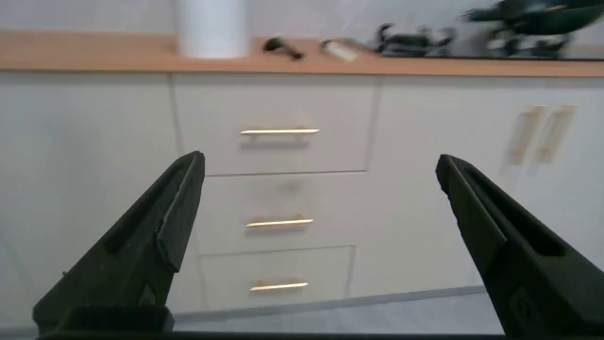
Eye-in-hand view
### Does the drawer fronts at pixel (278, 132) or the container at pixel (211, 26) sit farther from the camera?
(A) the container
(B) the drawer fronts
B

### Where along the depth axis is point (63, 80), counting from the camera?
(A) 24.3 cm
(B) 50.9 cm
B

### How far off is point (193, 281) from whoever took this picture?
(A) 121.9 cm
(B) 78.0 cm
B

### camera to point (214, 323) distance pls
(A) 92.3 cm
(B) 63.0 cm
A

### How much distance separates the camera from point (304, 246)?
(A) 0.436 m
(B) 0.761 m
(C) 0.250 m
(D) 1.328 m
B

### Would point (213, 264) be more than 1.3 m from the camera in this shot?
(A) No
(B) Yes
A

